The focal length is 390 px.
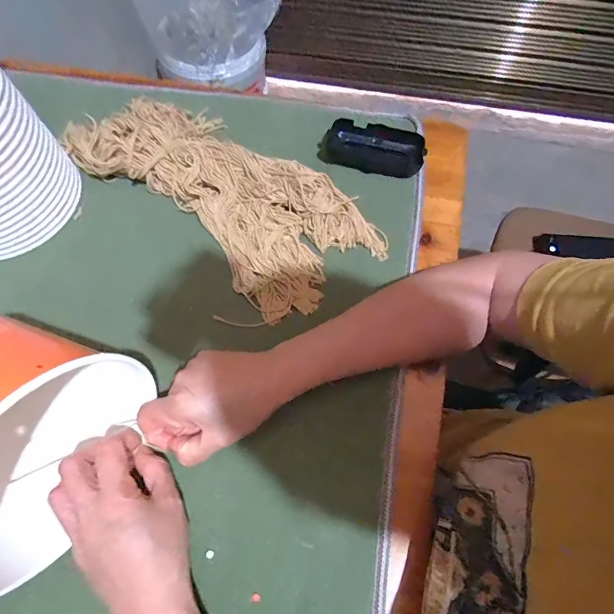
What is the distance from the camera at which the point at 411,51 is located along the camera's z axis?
1383 mm

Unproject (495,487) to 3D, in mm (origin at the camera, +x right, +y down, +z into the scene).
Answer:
(128, 123, 264)

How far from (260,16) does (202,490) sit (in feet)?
4.142

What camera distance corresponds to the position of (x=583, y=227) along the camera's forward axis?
2.616 feet

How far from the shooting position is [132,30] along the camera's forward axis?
1.109 meters

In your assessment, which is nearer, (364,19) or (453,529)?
(453,529)

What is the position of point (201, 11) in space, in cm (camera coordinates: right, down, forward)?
(-29.1, -81.7, 107.7)

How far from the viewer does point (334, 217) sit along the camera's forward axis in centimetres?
41.3

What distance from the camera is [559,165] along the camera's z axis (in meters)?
1.434

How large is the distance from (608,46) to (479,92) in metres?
1.273

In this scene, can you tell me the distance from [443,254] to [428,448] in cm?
20.5

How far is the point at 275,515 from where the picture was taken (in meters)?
0.316

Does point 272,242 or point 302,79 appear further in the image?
point 302,79

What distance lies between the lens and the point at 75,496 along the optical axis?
0.919 feet

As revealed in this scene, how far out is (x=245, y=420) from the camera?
303 millimetres

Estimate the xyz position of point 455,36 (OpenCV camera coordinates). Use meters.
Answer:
(0.504, -0.919, 1.321)

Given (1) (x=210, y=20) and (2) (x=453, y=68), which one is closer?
(1) (x=210, y=20)

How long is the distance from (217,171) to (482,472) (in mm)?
382

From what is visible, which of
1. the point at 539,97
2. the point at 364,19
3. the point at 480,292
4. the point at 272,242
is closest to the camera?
the point at 480,292

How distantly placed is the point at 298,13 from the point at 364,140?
3.912 ft

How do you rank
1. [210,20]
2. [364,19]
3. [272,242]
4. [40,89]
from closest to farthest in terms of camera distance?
1. [272,242]
2. [40,89]
3. [210,20]
4. [364,19]

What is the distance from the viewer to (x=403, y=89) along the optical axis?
5.041ft

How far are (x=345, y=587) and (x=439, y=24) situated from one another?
156.6cm
